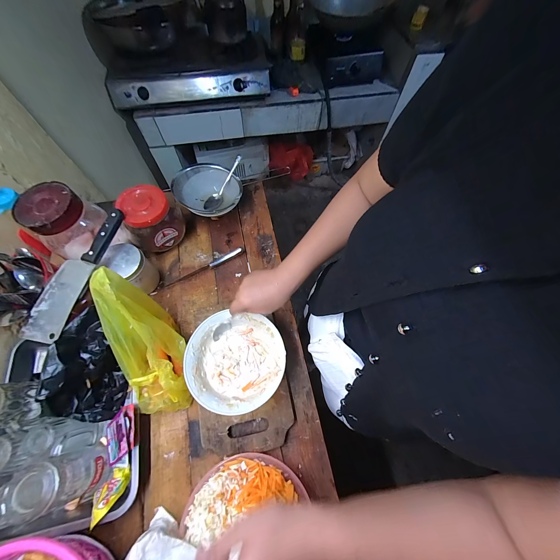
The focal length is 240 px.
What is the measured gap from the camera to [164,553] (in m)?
0.355

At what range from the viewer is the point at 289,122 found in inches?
48.90

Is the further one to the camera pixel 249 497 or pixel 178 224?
pixel 178 224

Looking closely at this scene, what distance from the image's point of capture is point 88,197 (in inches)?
30.69

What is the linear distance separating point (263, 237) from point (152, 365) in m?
0.392

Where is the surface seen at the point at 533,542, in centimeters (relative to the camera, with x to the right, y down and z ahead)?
(21.1, 21.8, 20.1)

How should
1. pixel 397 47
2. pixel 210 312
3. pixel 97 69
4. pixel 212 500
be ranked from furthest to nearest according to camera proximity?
1. pixel 397 47
2. pixel 97 69
3. pixel 210 312
4. pixel 212 500

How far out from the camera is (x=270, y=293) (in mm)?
400

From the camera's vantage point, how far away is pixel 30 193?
0.435 m

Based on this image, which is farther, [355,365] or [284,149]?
[284,149]

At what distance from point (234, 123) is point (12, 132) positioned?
841 mm

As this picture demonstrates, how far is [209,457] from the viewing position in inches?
18.01

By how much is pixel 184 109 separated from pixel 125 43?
266 millimetres

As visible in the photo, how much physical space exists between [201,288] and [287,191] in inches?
49.66

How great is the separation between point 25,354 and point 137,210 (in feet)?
1.227

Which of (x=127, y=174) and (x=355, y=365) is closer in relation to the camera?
(x=355, y=365)

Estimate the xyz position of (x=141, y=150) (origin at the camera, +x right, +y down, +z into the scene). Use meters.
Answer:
(-0.665, -0.624, 1.158)

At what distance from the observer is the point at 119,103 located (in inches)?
39.68

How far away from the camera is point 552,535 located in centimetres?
19.7

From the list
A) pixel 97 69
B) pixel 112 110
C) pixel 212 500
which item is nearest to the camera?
pixel 212 500

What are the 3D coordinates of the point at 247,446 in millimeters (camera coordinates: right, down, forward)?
(-60, 311, 450)

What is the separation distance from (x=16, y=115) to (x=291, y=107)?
3.325 ft

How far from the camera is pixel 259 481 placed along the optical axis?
41.3 centimetres
